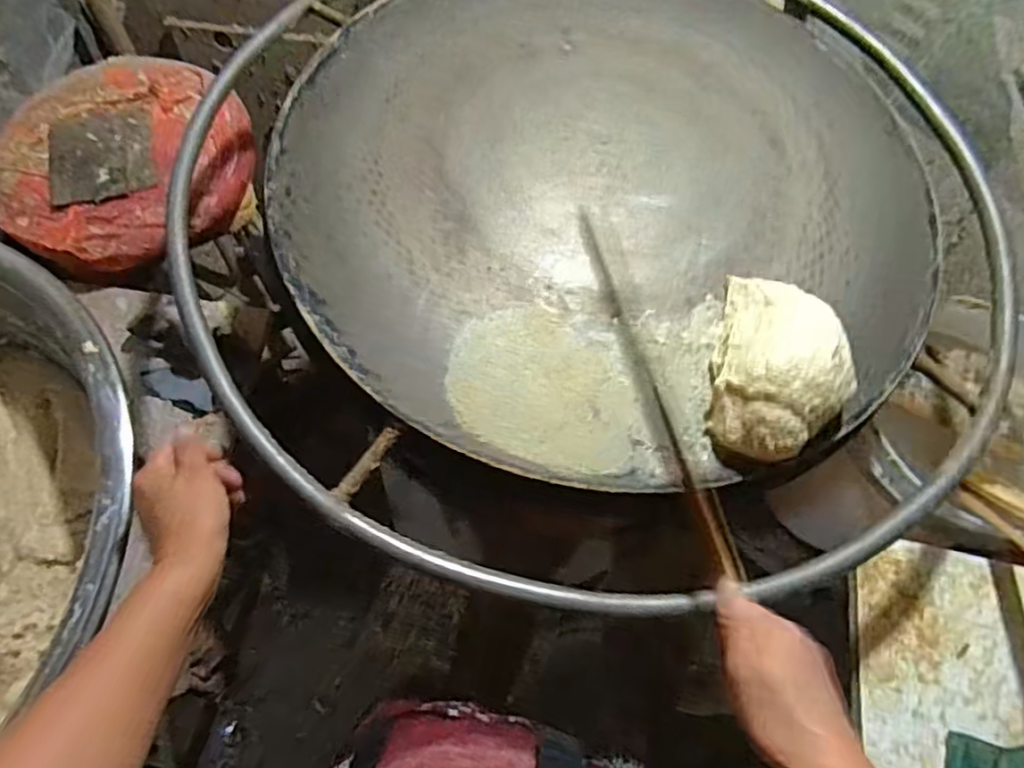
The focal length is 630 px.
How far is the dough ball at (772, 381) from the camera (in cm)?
49.5
